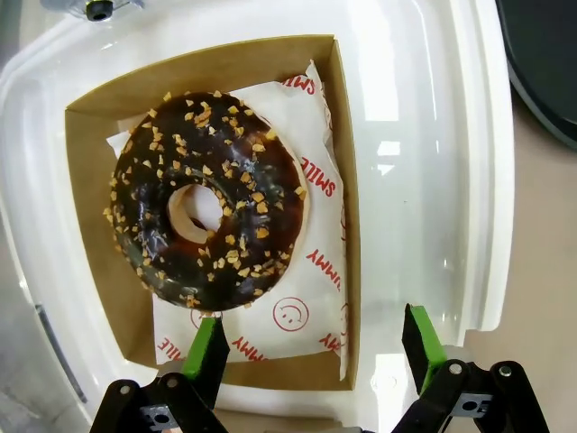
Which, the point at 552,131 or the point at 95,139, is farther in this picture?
the point at 95,139

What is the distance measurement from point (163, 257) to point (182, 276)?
1.1cm

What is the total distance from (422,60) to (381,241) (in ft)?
0.270

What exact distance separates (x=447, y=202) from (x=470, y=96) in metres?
0.047

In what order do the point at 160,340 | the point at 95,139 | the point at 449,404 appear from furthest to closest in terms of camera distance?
the point at 160,340 > the point at 95,139 > the point at 449,404

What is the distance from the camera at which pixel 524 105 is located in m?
0.114

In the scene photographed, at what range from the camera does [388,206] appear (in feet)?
0.460

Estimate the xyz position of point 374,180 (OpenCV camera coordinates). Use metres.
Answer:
(0.038, -0.018, 0.139)

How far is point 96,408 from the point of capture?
22.9 centimetres

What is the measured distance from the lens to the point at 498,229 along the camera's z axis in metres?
0.111

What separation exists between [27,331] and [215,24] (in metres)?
0.253

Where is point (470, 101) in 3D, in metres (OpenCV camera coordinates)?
(0.070, -0.046, 0.107)

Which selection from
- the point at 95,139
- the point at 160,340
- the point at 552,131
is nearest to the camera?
the point at 552,131

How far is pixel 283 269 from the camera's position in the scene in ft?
0.412

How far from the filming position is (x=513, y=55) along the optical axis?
11.0 centimetres

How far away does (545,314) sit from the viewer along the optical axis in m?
0.138

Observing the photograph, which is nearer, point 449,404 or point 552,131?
point 449,404

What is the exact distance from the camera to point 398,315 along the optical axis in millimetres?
153

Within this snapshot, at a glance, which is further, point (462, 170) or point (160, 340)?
point (160, 340)

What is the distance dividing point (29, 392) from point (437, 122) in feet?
1.091

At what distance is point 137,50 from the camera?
0.475ft

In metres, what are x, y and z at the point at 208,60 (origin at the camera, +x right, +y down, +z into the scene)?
(-0.031, -0.063, 0.115)

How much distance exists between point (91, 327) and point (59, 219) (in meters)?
0.084
